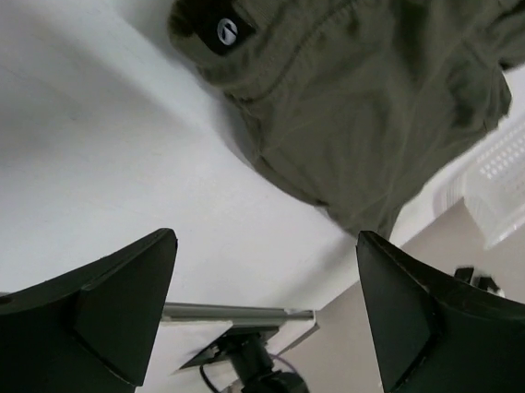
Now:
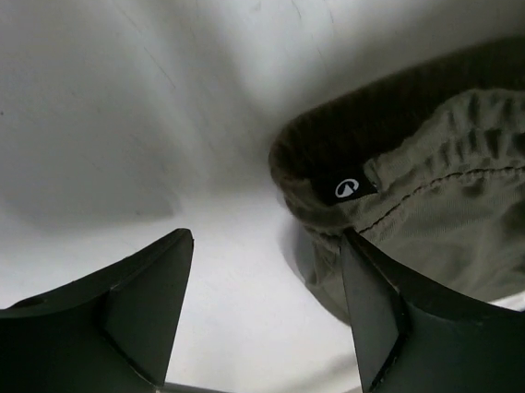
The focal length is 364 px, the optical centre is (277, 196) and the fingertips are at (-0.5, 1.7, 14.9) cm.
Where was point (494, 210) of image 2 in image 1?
[380, 43]
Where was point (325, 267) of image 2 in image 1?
[255, 136]
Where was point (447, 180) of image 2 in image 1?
[327, 22]
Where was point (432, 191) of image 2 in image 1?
[320, 39]
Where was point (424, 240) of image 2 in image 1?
[340, 94]
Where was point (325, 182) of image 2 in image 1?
[208, 29]
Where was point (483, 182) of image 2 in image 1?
[354, 14]
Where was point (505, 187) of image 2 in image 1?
[376, 14]
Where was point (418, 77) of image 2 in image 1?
out of view
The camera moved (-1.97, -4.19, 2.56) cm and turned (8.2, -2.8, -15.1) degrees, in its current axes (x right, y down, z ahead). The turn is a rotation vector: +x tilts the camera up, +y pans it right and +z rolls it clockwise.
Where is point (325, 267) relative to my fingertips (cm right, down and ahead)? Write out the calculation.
In image 1: (255, 136)
Lens distortion: small
With the camera's turn undone = (255, 136) rotated by (-8.2, 2.8, 15.1) degrees = (282, 187)
Parallax in y = 187 - 267 = -80 px
Pixels from centre = 187 - 196 = -9 px
Depth = (focal length · move down - pixels from centre · move ahead) / parallax = (364 · (-4.19) - (-9) · 2.56) / (-80) = (-1525.16 - (-23.04)) / (-80) = -1502.12 / (-80) = 18.8 cm
Right of the camera = (x - centre x) · depth / focal length = (325 - 277) · 18.8 / 364 = 2.5 cm
Down from the camera = (y - centre y) · depth / focal length = (267 - 196) · 18.8 / 364 = 3.7 cm
Offset = (right, down, depth) - fingertips = (2.5, 3.7, 18.8) - (-0.5, 1.7, 14.9) = (3.0, 2.0, 3.9) cm
Between the fingers? no
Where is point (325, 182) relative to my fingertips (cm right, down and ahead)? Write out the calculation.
In image 1: (208, 29)
Lens distortion: small
With the camera's turn undone = (208, 29) rotated by (-8.2, 2.8, 15.1) degrees = (266, 80)
Parallax in y = 80 - 182 = -102 px
Pixels from centre = 80 - 196 = -116 px
Depth = (focal length · move down - pixels from centre · move ahead) / parallax = (364 · (-4.19) - (-116) · 2.56) / (-102) = (-1525.16 - (-296.96)) / (-102) = -1228.2 / (-102) = 12.0 cm
Right of the camera = (x - centre x) · depth / focal length = (325 - 277) · 12.0 / 364 = 1.6 cm
Down from the camera = (y - centre y) · depth / focal length = (182 - 196) · 12.0 / 364 = -0.5 cm
Offset = (right, down, depth) - fingertips = (1.6, -0.5, 12.0) - (-0.5, 1.7, 14.9) = (2.1, -2.2, -2.9) cm
Between the fingers? no
